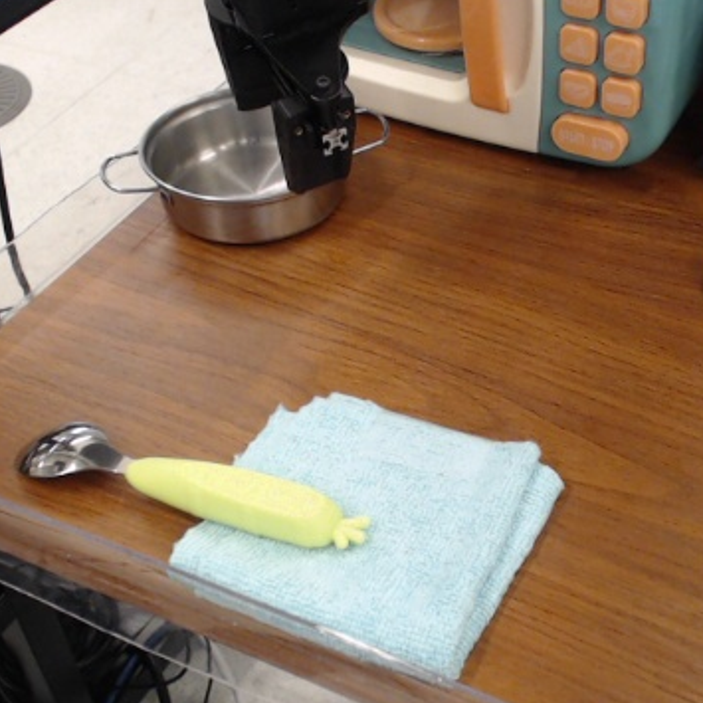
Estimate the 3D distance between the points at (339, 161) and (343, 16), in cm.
5.9
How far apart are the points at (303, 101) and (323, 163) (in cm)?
4.2
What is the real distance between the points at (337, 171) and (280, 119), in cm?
4.6
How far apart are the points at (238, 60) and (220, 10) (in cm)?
2.4
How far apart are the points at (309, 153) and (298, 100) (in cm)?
2.2
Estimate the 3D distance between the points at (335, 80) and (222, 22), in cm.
7.5
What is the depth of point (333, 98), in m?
0.436
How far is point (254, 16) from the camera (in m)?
0.438
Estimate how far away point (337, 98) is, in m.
0.437
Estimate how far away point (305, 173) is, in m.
0.479
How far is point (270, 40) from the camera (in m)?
0.449
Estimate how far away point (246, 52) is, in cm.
50.2
